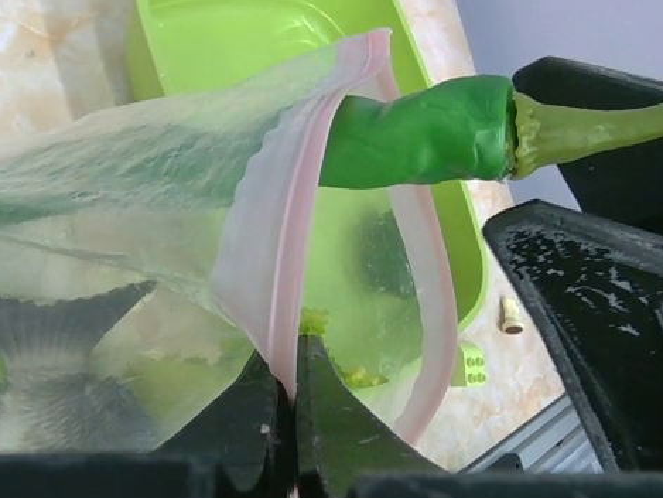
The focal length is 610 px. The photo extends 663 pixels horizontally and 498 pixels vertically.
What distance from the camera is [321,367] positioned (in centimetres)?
12.0

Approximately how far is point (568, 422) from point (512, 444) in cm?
12.9

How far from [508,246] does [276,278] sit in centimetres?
4.8

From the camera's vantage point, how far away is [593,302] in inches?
5.11

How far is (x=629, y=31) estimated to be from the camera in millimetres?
714

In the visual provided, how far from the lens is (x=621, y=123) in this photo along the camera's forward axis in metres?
0.127

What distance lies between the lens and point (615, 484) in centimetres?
3.4

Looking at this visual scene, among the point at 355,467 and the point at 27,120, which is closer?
the point at 355,467

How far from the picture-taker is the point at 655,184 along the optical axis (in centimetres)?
18.5

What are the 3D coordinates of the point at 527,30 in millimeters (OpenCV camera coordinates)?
(245, -274, 793)

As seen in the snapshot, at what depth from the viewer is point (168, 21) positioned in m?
0.490

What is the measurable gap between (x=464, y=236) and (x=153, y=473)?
1.870ft

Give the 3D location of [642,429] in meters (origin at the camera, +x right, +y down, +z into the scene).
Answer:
(0.072, 0.042, 0.144)

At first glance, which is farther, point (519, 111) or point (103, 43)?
point (103, 43)

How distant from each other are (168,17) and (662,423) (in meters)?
0.463

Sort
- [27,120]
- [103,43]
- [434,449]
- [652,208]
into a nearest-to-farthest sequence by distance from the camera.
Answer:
[652,208] < [27,120] < [103,43] < [434,449]

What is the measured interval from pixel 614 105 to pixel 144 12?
1.024 feet

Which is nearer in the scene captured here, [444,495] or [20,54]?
[444,495]

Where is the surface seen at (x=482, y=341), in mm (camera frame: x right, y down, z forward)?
(167, 104, 690)

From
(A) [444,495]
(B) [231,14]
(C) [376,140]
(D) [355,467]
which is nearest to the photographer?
(A) [444,495]

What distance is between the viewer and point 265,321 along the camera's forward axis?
0.114 meters

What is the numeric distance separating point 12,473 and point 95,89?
454 millimetres

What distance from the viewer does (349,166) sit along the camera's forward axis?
0.142 meters
